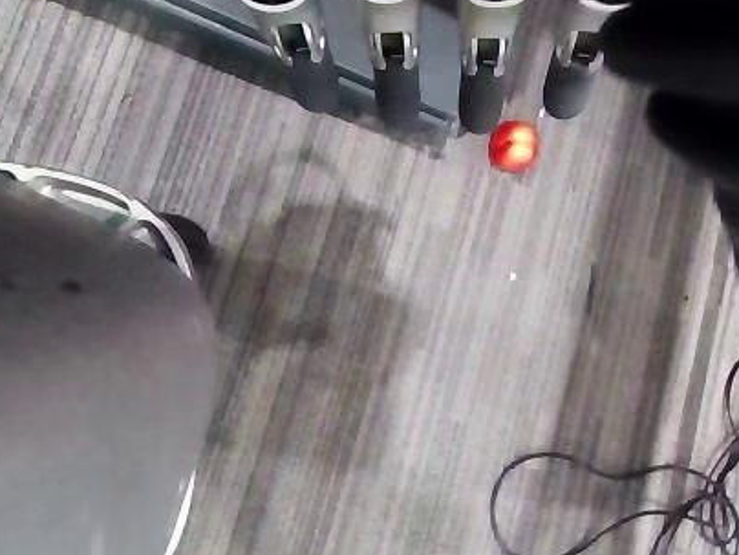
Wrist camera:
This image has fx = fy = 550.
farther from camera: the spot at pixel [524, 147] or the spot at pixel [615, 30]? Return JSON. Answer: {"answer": "spot at pixel [524, 147]"}
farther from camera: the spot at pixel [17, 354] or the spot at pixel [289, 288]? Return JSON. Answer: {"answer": "spot at pixel [289, 288]"}
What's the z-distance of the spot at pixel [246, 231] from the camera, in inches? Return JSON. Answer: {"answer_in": 23.9}
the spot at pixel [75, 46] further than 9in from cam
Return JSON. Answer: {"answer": true}
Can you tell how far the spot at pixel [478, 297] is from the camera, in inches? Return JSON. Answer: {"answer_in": 25.9}
